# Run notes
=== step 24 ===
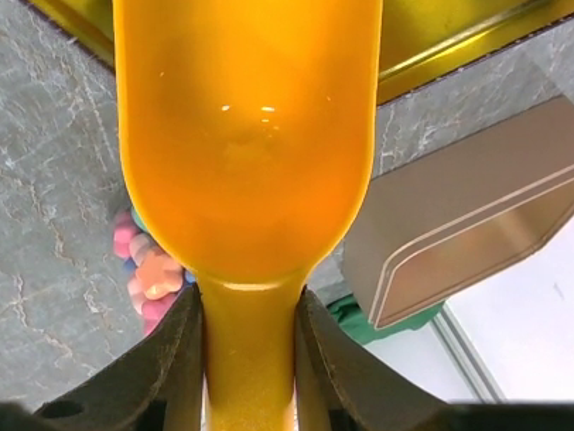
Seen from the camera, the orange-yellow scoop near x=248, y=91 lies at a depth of 0.11 meters.
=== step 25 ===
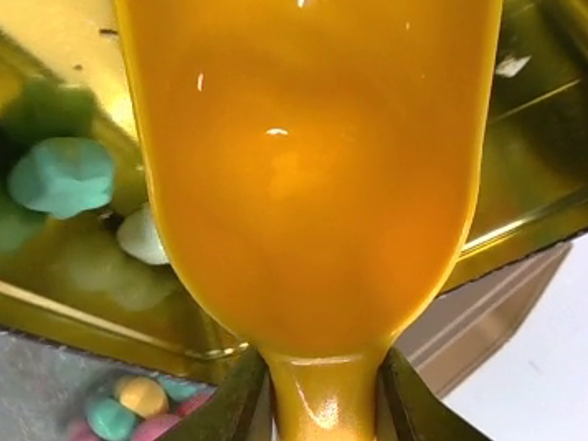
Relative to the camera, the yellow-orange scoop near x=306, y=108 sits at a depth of 0.11 meters.
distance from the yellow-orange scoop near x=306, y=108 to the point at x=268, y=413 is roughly 0.05 meters
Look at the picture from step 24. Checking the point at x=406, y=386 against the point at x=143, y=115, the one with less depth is the point at x=406, y=386.
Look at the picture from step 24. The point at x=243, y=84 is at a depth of 0.11 meters.
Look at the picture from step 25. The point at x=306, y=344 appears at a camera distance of 0.12 meters.
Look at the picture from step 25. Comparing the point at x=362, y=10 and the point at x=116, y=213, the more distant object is the point at x=116, y=213.
